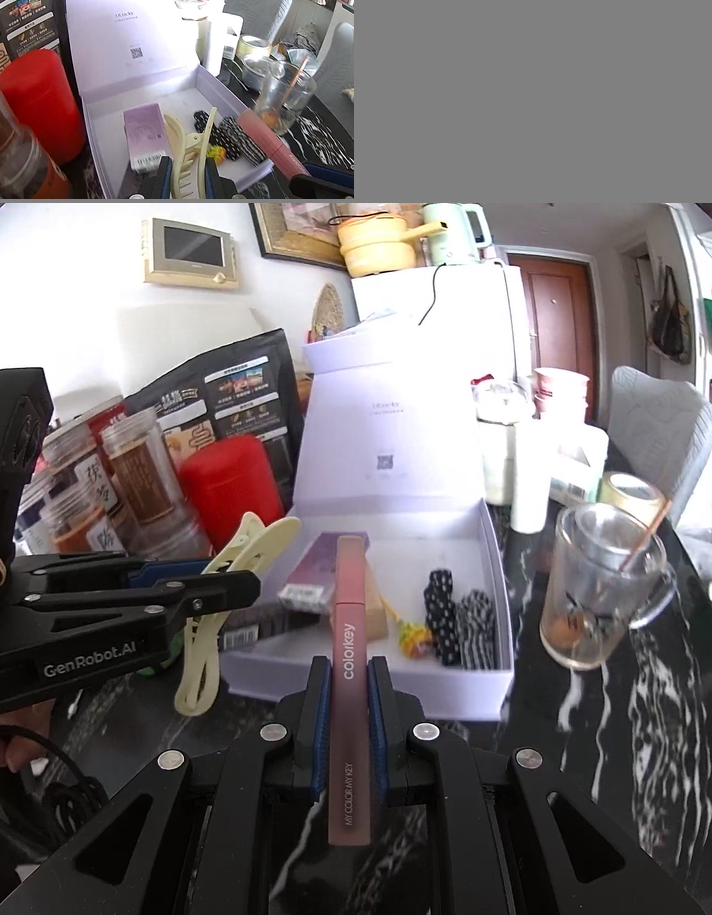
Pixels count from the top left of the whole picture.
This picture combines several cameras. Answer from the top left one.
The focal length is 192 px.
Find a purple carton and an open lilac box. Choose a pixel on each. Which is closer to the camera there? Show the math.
Purple carton: pixel (144, 136), depth ≈ 22.9 cm
Open lilac box: pixel (112, 151), depth ≈ 27.1 cm
Compare the depths: 22.9 < 27.1
Answer: purple carton
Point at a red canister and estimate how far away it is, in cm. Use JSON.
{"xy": [36, 104], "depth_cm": 16.6}
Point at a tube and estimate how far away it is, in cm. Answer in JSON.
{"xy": [267, 142], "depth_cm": 13.3}
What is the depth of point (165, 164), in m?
0.108
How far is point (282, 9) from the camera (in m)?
0.502
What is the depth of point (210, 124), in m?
0.124
